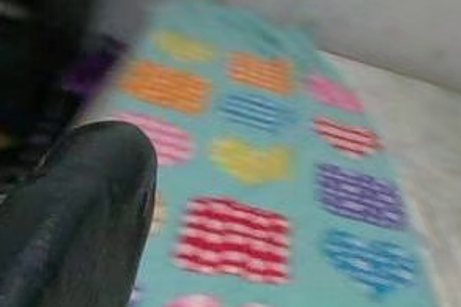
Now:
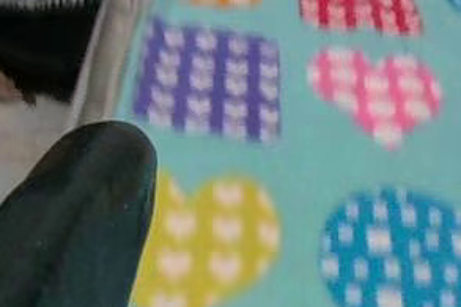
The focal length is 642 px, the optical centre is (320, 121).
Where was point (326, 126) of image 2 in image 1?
out of view
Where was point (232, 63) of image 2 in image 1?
hidden
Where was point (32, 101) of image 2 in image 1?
out of view
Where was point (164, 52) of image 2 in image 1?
hidden
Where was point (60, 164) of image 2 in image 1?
on the gripper
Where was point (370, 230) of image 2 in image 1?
out of view
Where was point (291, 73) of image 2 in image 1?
out of view
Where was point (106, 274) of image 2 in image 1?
on the gripper
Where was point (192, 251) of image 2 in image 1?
out of view
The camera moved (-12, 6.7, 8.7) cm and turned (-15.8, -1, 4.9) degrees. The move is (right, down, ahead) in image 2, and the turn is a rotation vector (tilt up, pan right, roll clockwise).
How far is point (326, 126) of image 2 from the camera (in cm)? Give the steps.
Same point in image 1: out of view, so can't triangulate
Depth ≈ 49.8 cm
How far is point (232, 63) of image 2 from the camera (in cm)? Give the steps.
Same point in image 1: hidden, so can't triangulate
Depth ≈ 52.5 cm
